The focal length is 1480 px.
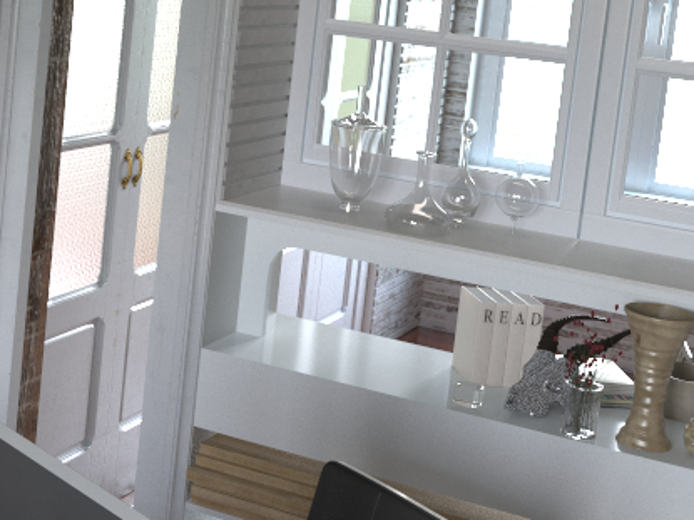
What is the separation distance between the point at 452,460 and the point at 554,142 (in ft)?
2.45

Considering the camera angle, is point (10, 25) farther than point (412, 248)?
Yes

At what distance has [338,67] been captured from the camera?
3.61 metres

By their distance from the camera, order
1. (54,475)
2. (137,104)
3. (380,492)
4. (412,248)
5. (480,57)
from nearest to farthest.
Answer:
1. (54,475)
2. (380,492)
3. (412,248)
4. (480,57)
5. (137,104)

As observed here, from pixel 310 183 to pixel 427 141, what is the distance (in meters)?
0.32

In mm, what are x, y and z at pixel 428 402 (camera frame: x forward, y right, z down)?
(3302, 171, 301)

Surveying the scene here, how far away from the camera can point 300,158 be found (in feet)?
12.0

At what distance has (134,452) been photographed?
4788 millimetres

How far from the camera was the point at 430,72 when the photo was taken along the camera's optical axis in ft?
11.6

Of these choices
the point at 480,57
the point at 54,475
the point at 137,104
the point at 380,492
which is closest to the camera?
the point at 54,475

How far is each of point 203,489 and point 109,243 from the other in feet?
3.60

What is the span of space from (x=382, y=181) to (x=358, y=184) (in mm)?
196

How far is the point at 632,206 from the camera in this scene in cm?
339

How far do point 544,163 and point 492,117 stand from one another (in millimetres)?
156

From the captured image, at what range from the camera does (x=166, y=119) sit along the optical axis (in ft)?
15.1

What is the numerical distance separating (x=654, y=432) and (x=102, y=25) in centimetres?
188

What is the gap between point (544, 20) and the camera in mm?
3414

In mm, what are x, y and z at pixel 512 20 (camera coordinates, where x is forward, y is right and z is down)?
(3442, 379, -550)

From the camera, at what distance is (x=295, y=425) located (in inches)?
134

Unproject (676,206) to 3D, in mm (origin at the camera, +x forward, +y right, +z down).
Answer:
(3365, 711, -123)

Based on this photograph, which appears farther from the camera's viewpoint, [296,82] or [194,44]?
[296,82]

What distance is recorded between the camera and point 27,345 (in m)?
3.82

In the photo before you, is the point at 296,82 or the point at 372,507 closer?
the point at 372,507
